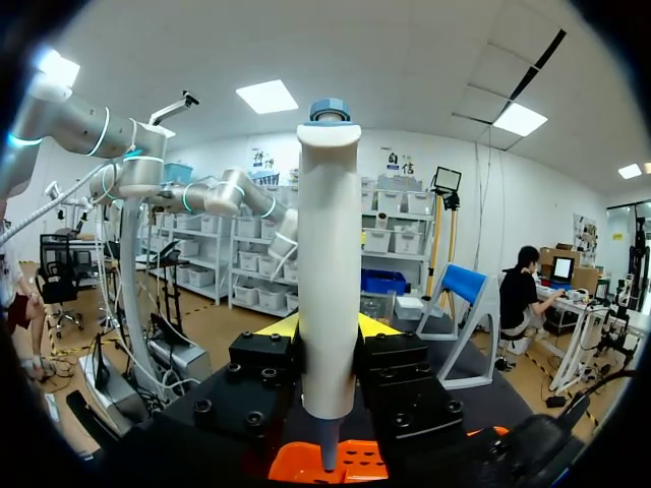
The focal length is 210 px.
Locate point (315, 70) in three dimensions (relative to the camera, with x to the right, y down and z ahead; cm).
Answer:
(-13.5, -161.3, 161.4)

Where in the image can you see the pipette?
[330,255]

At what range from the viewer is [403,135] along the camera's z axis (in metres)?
2.634

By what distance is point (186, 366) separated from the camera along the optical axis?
797mm

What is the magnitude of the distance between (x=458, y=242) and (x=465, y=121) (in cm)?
158.4

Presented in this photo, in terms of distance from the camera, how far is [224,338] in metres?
1.762

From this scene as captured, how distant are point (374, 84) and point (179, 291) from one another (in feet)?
12.571

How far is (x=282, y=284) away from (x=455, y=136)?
3.184m

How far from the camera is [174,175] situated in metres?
2.783

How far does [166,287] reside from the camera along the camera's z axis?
4.860ft

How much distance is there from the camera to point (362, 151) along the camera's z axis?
274.3cm

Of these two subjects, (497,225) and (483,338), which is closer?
(483,338)

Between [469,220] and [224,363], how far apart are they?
3.182 meters

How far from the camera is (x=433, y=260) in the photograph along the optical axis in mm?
1944

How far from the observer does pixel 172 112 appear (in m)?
0.613

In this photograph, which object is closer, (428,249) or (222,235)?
(428,249)

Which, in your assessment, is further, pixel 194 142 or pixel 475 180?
pixel 194 142

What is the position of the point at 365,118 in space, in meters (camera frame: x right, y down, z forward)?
(0.468, -1.556, 2.474)
